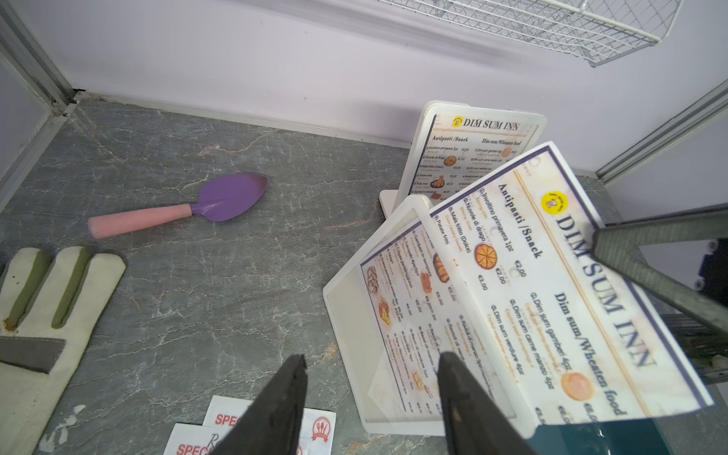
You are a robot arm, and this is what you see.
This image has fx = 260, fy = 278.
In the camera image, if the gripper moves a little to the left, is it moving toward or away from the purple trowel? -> Toward
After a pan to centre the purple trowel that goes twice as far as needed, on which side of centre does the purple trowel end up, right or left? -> Right
